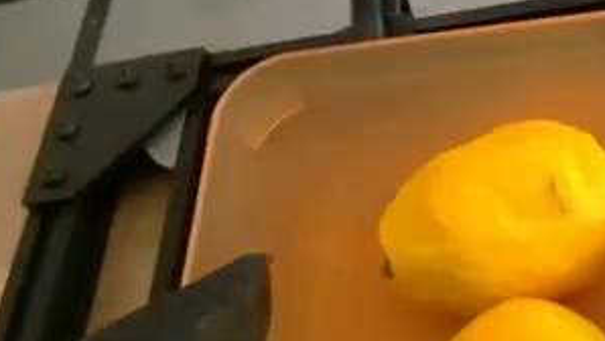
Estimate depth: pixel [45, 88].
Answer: About 11.1 in
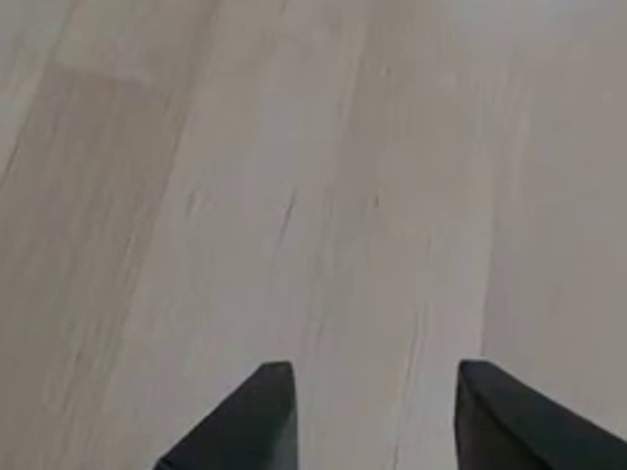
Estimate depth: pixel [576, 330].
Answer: About 8.6 in
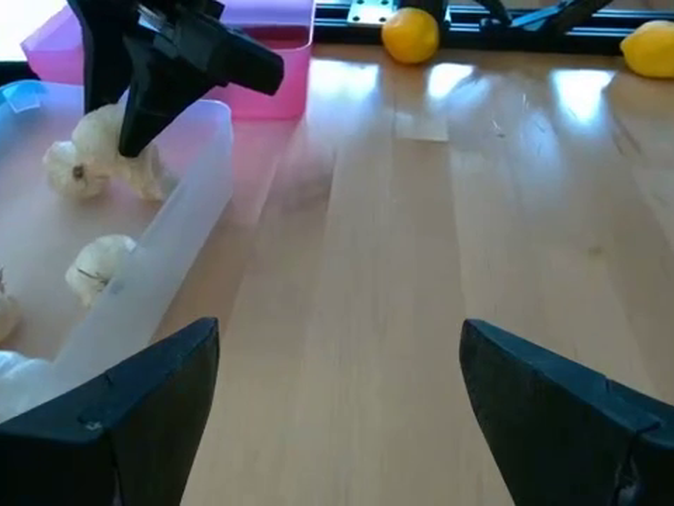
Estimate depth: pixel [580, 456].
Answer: About 2.9 in
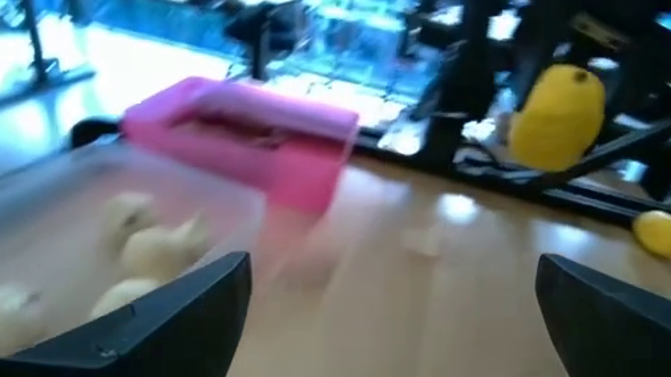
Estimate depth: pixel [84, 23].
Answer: About 145.2 in
